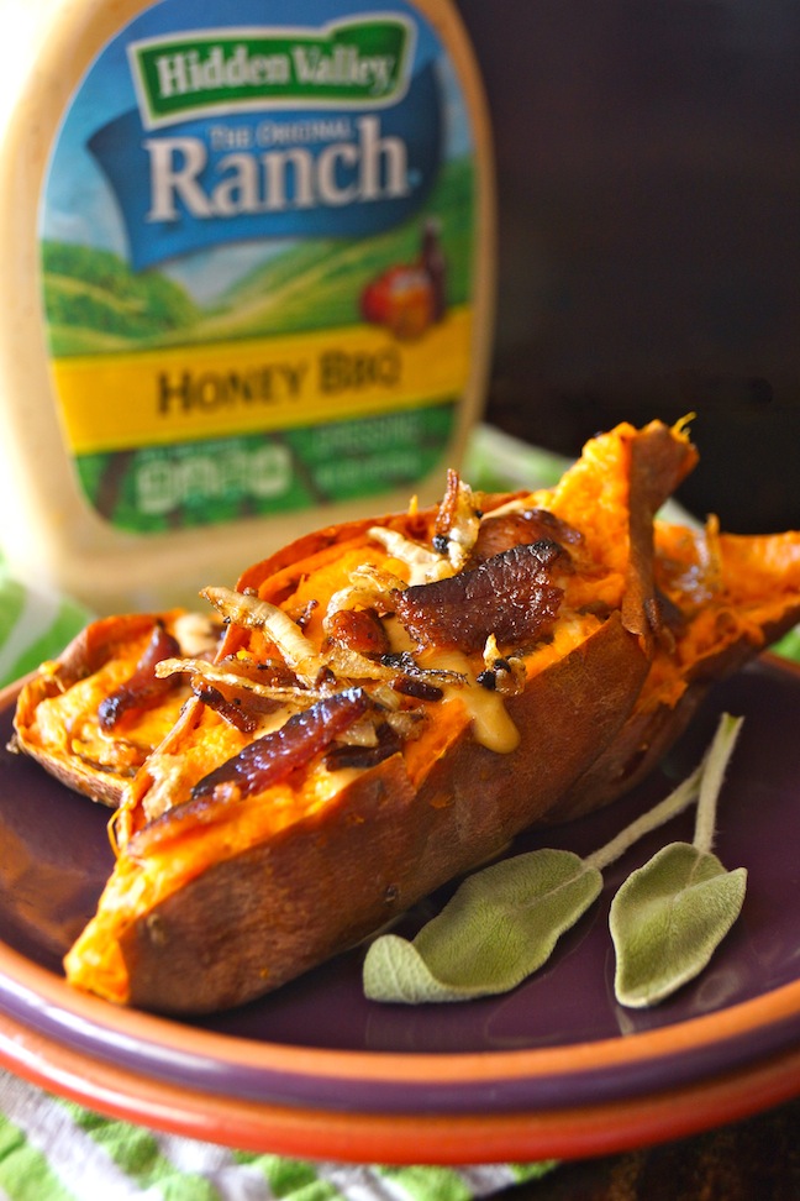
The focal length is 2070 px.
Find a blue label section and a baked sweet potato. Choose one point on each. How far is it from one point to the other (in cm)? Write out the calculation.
Blue label section: pixel (270, 173), depth ≈ 39.1 cm
Baked sweet potato: pixel (109, 698), depth ≈ 28.9 cm
Offset across the image ≈ 9.5 cm
Depth offset = 39.1 - 28.9 = 10.2 cm
Straight-line distance = sqrt(offset across the image^2 + depth offset^2) = sqrt(9.5^2 + 10.2^2) = 13.9 cm
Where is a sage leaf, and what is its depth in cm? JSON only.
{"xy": [487, 932], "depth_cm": 25.2}
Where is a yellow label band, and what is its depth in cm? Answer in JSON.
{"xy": [257, 384], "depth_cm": 40.4}
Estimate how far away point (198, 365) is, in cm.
39.6
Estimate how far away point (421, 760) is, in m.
0.251
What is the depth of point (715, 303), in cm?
46.1
